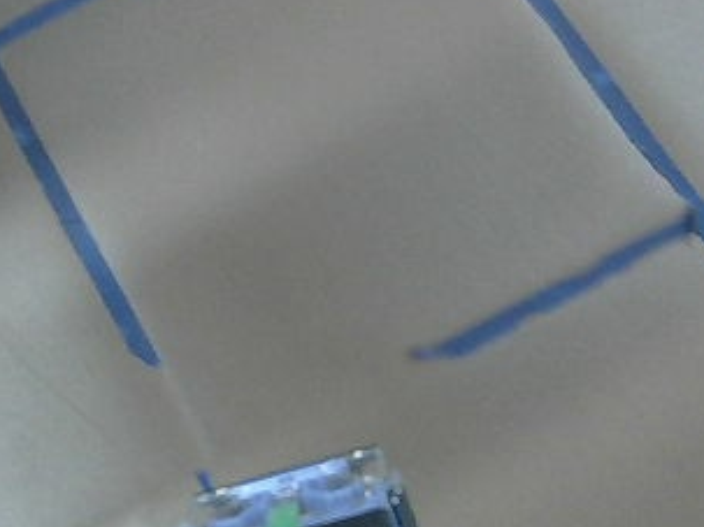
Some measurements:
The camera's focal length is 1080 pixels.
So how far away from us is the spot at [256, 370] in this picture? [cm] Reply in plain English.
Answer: Measured from the camera, the spot at [256, 370] is 46.6cm away.
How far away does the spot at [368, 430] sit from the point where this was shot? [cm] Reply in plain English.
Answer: Relative to the camera, the spot at [368, 430] sits at a depth of 45.8cm.
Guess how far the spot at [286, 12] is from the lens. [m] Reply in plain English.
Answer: The estimated depth of the spot at [286, 12] from the camera is 0.523m.
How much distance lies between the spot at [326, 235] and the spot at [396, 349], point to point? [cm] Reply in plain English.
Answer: Measured point to point, the spot at [326, 235] and the spot at [396, 349] are 6.0cm apart.
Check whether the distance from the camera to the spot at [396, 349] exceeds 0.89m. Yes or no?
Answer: no
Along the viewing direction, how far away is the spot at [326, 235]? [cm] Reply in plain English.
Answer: From the lens, the spot at [326, 235] is about 48.7cm away.
